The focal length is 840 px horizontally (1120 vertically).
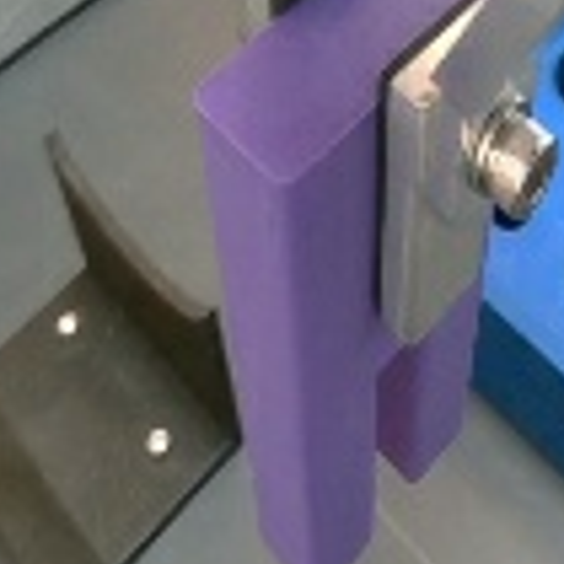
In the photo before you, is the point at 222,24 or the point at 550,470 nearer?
the point at 550,470

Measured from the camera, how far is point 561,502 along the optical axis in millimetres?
357

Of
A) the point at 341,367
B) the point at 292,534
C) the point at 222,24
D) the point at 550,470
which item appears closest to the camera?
the point at 341,367

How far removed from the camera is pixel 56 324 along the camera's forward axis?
0.429 m

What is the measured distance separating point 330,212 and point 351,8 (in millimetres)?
26

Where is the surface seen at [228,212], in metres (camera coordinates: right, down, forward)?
(-0.008, -0.008, 0.136)

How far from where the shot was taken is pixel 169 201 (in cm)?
47.5

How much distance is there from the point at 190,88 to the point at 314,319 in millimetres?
396

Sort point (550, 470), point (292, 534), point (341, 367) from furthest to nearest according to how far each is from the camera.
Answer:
point (550, 470)
point (292, 534)
point (341, 367)

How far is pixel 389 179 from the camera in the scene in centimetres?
13.0

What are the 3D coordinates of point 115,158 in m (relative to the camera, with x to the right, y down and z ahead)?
(-0.095, -0.052, 0.497)

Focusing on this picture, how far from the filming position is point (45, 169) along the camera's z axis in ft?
1.638

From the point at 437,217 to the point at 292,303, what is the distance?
2.5 centimetres

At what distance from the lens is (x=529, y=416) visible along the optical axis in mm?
366

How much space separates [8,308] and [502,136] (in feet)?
1.226

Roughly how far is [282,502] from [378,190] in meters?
0.063

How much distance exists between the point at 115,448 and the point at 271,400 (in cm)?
25.0

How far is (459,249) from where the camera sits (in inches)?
5.66

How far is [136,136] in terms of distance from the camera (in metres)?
0.505

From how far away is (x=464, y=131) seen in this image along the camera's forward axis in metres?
0.120

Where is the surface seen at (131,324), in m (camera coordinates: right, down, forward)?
(-0.074, 0.017, 0.424)

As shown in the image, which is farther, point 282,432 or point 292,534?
point 292,534
